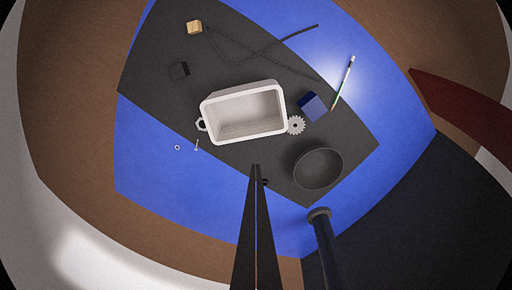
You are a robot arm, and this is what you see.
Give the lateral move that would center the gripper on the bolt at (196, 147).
About 146 millimeters to the left.

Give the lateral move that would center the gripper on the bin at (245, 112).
About 22 millimeters to the left.

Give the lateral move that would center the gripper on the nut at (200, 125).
About 125 millimeters to the left.

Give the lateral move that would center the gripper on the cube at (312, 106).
About 112 millimeters to the right.

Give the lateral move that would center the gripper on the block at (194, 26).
About 116 millimeters to the left.

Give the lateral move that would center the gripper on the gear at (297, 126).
About 95 millimeters to the right.

